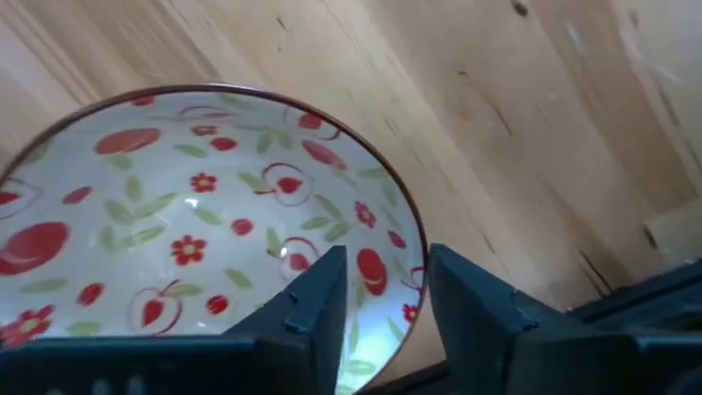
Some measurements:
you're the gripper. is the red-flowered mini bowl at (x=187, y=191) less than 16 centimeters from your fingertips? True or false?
True.

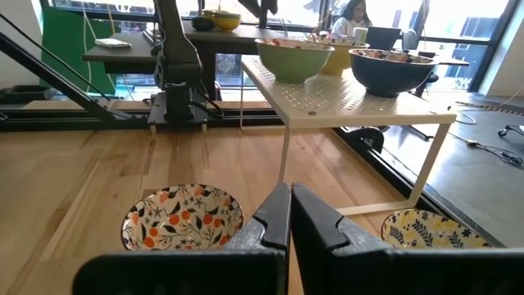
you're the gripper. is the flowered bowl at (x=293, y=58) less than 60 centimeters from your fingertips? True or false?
True.

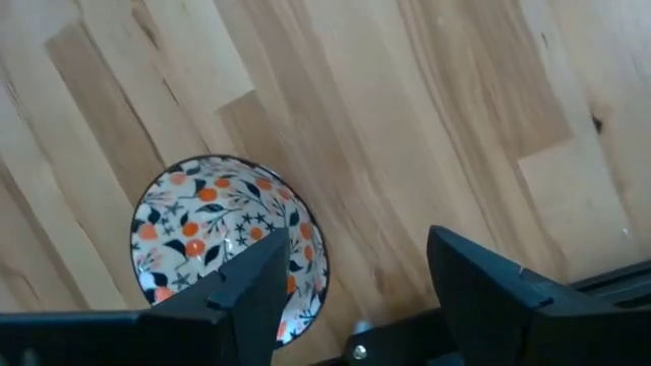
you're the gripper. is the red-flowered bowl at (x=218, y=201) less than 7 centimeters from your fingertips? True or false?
False.

